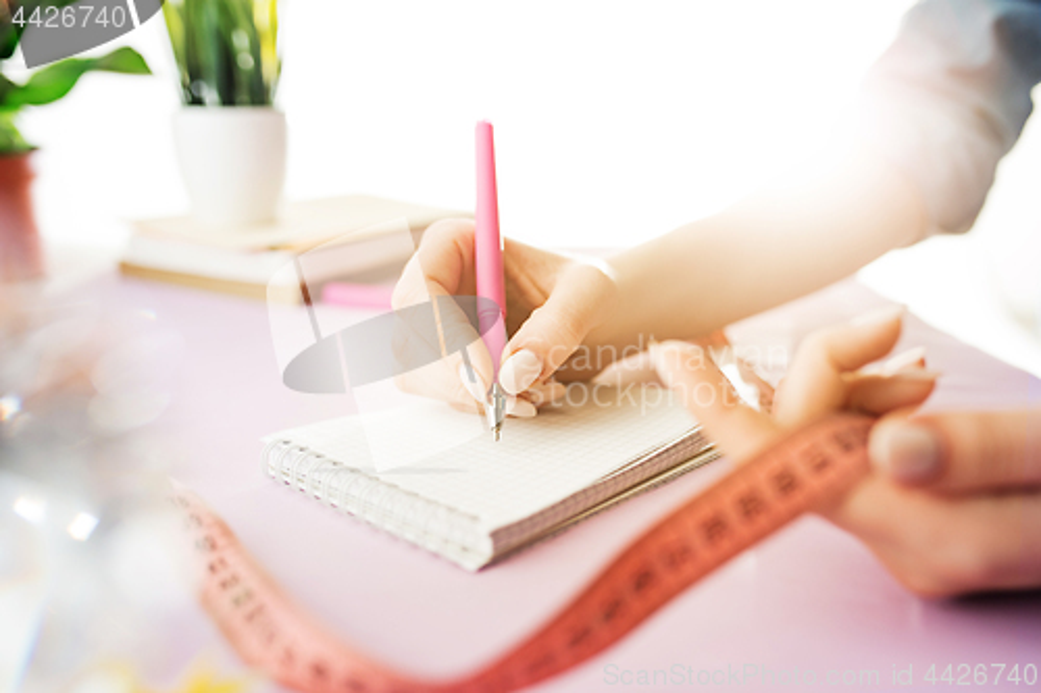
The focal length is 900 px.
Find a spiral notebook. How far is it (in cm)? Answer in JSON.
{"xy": [492, 473], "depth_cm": 37.5}
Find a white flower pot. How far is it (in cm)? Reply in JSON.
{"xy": [232, 163], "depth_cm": 75.4}
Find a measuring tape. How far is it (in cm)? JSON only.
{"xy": [575, 621], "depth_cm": 28.1}
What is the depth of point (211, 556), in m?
0.339
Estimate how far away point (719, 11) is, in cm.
93.9
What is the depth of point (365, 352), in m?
0.499
